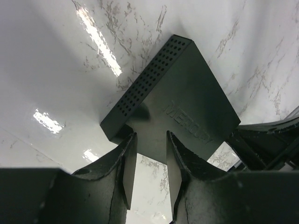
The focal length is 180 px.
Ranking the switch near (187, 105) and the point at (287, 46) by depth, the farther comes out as the point at (287, 46).
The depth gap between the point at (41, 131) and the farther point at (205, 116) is 5.8 centimeters.
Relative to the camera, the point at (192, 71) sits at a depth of 15.0 centimeters.
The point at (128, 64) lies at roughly 14.5 centimeters from the camera.
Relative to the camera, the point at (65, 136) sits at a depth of 14.7 centimeters.
